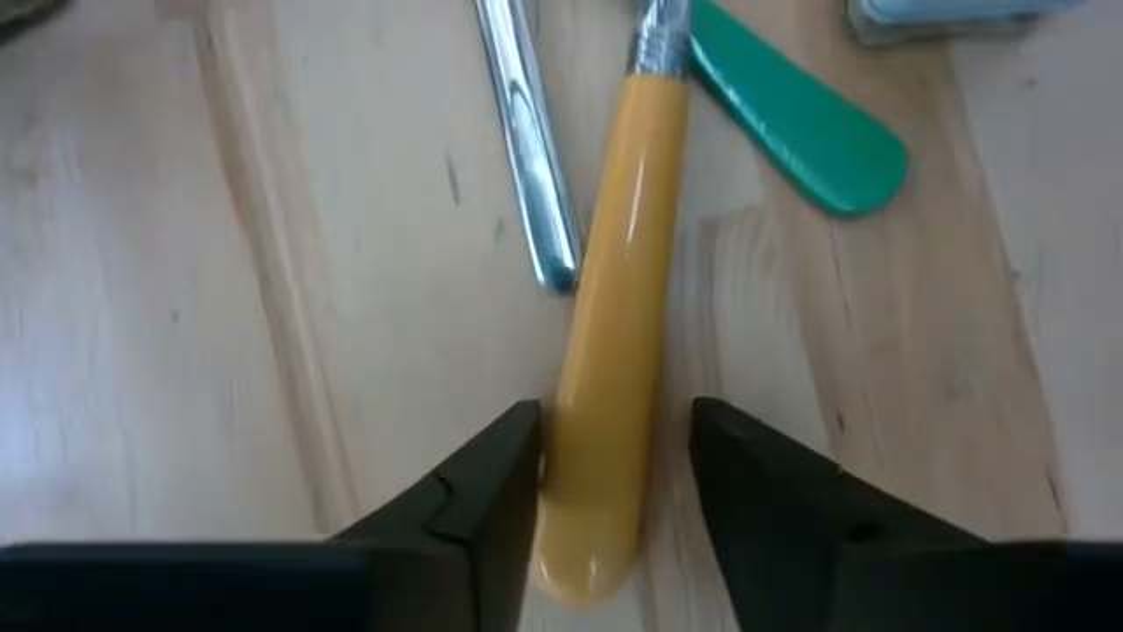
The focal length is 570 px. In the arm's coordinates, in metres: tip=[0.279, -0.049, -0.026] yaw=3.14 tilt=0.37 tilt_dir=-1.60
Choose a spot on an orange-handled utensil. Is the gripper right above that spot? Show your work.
Orange-handled utensil: at (599, 436)
Where the gripper would land: (618, 421)
Offset right in the image: about -0.005 m
Offset up in the image: about 0.000 m
Image right, in the arm's axes = (cos(yaw), sin(yaw)) = (cos(3.14), sin(3.14)) = (-1.000, 0.002)
Image up, in the arm's axes = (-sin(yaw), cos(yaw)) = (-0.002, -1.000)
Move = offset right * image right + offset up * image up = -0.005 * (-1.000, 0.002) + 0.000 * (-0.002, -1.000) = (0.005, 0.000) m
New position = tip + move = (0.279, -0.049) + (0.005, 0.000) = (0.284, -0.049) m
Length of the move = sqrt(0.005^2 + 0.000^2) = 0.005 m
Lined up (within 0.02 m)? 0.005 < 0.02, so yes
